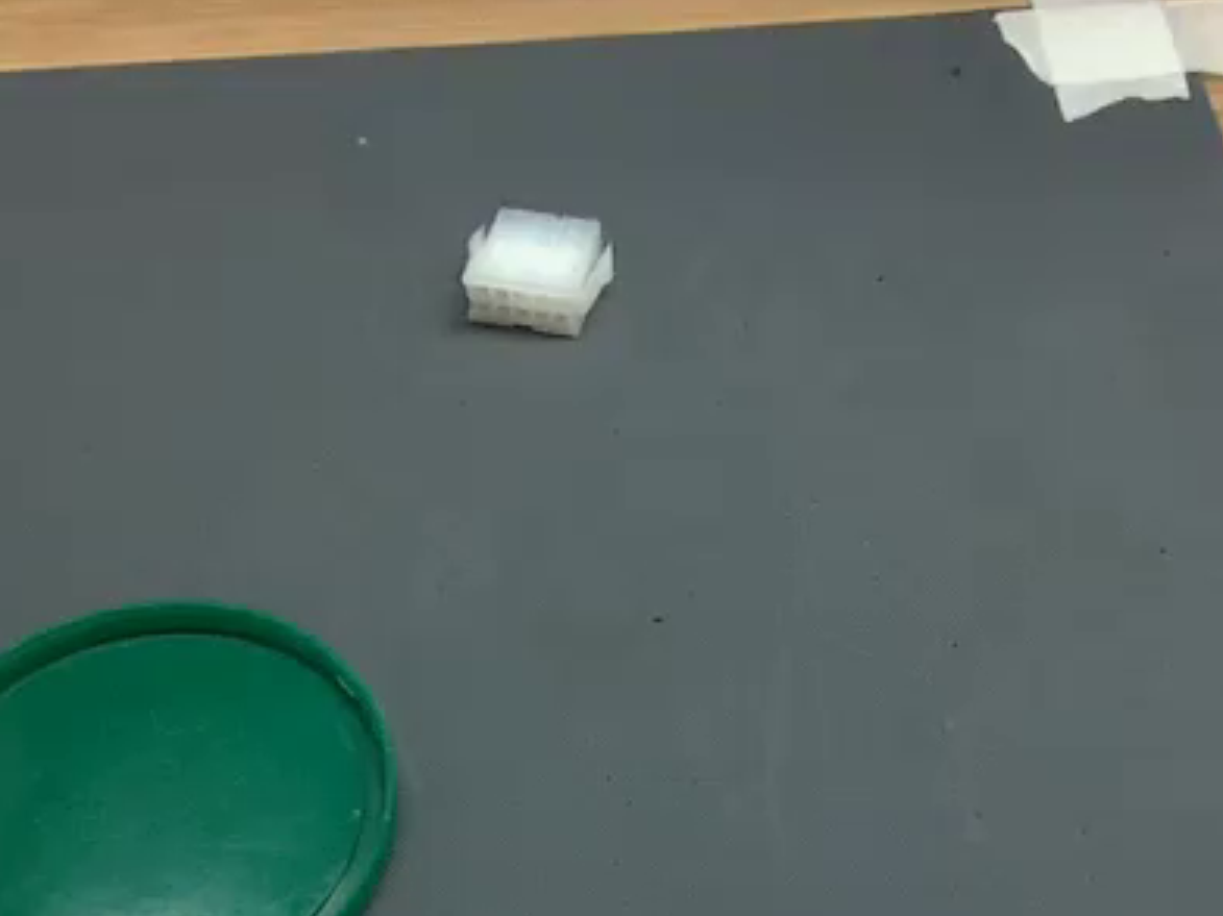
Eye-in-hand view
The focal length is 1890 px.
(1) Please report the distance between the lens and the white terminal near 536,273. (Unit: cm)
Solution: 40.1 cm or so.
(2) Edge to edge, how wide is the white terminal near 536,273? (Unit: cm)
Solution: Roughly 3.0 cm.
